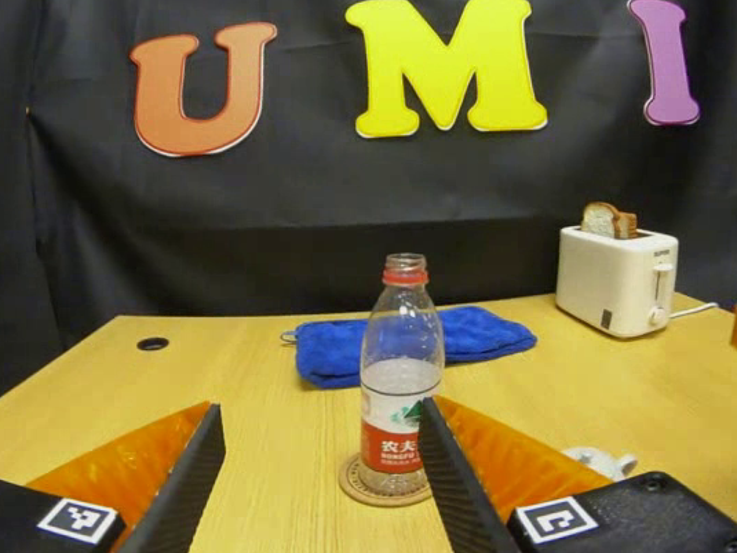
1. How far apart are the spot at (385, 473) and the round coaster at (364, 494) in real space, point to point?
Best guess: 31 mm.
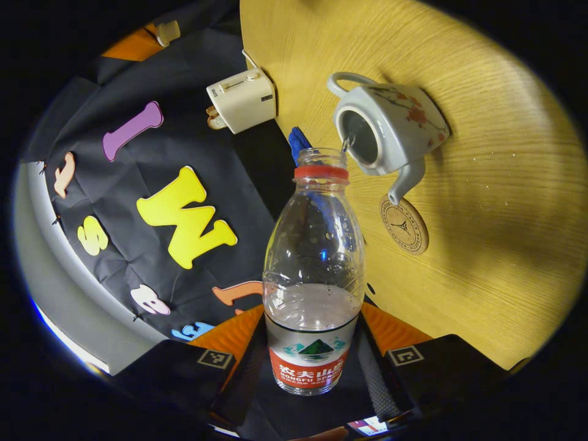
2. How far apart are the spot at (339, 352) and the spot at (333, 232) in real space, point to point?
Best guess: 83 mm.
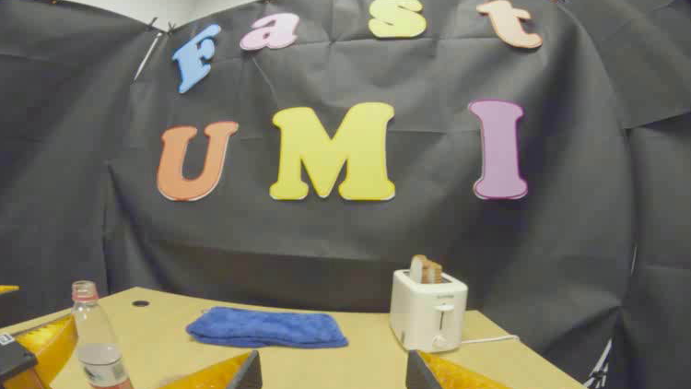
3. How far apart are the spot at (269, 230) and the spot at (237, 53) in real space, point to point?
Best guess: 813 mm.
